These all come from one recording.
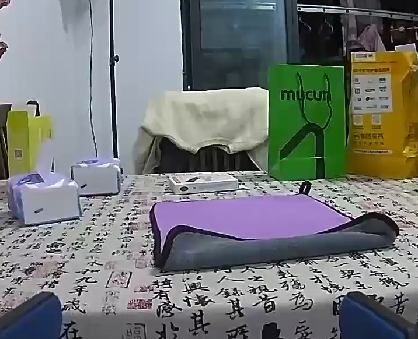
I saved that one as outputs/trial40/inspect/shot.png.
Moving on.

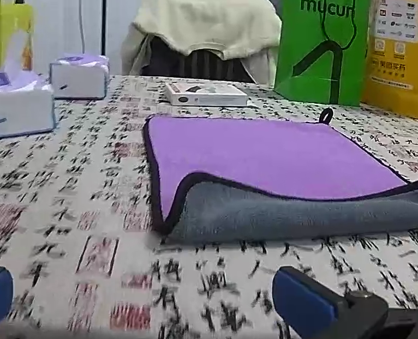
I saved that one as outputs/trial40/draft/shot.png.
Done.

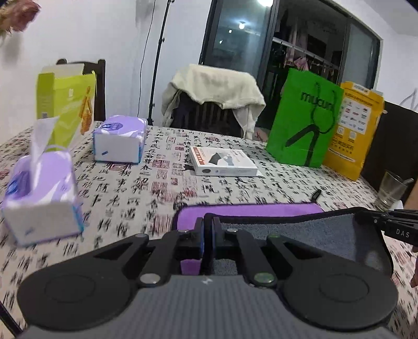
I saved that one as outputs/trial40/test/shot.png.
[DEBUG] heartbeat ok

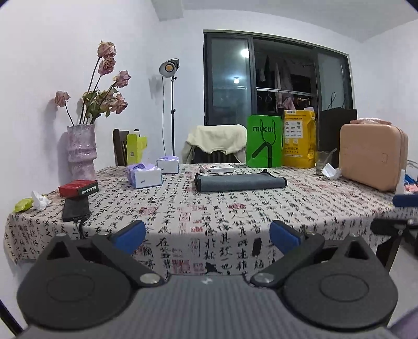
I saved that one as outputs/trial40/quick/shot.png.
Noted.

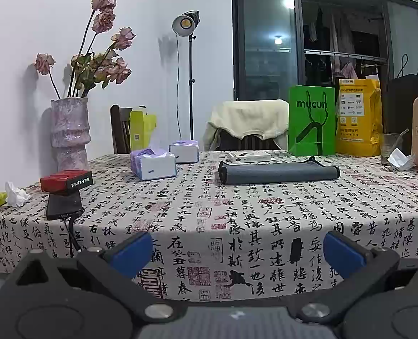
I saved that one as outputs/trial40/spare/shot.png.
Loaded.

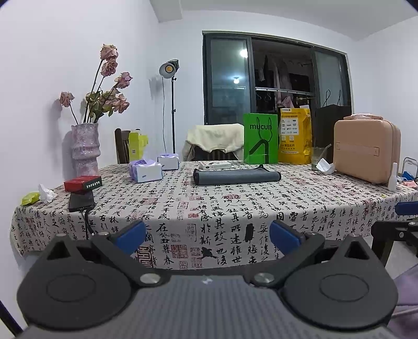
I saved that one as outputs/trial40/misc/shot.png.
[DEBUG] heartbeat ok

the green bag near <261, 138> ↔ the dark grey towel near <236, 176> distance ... 44.9 cm
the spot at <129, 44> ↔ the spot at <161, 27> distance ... 125.1 cm
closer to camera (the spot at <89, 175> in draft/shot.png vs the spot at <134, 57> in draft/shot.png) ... The spot at <89, 175> in draft/shot.png
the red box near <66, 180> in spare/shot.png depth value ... 56.7 cm
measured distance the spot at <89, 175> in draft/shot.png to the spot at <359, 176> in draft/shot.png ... 28.8 cm
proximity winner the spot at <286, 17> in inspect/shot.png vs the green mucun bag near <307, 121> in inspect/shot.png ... The green mucun bag near <307, 121> in inspect/shot.png
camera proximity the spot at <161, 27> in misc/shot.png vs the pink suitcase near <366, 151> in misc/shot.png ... The pink suitcase near <366, 151> in misc/shot.png
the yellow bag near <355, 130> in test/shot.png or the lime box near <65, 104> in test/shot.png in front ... The lime box
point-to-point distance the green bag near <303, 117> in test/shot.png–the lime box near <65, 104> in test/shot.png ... 56.8 cm
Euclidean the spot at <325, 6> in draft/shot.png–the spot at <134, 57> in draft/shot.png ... 96.9 cm
